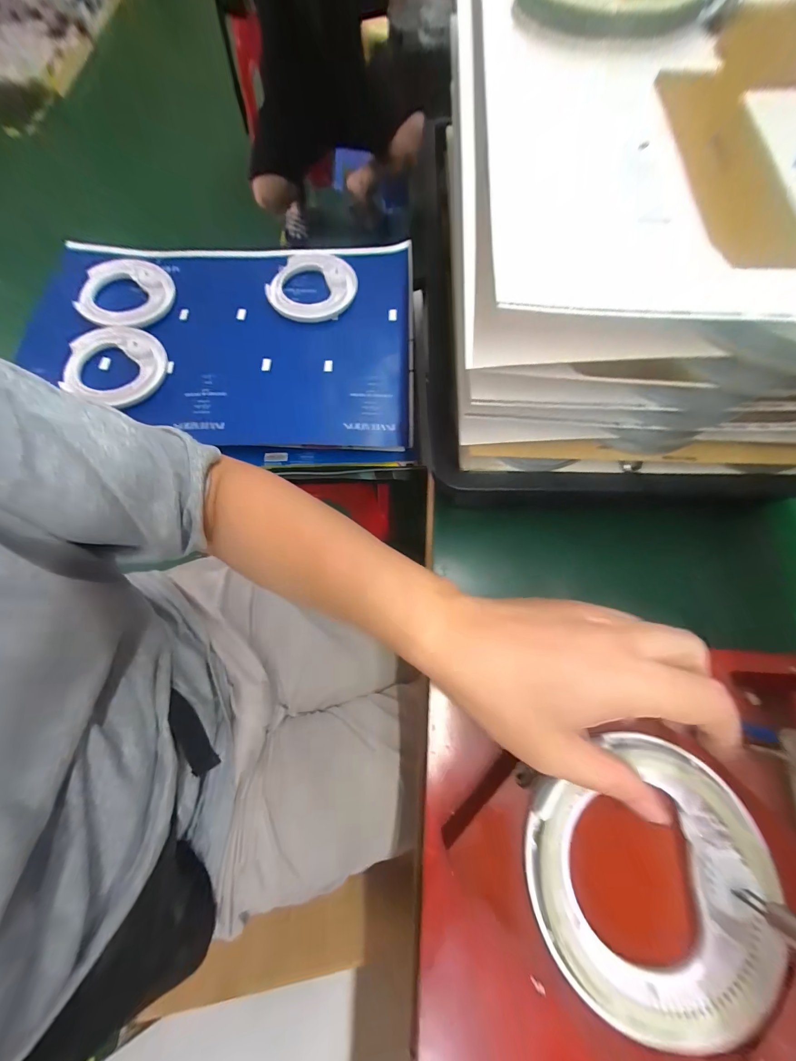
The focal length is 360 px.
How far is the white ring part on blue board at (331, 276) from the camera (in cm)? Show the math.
Opposite edges: (264, 287), (358, 287)
True size ≈ 14.4 cm
Apparent size = 358 − 264 = 94 px
Depth = focal length × true size ÷ apparent size = 360 × 14.4 ÷ 94 = 55.1 cm
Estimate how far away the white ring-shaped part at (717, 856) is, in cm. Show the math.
Opposite edges: (656, 736), (656, 1049)
True size ≈ 17.3 cm
Apparent size = 1049 − 736 = 313 px
Depth = focal length × true size ÷ apparent size = 360 × 17.3 ÷ 313 = 19.9 cm
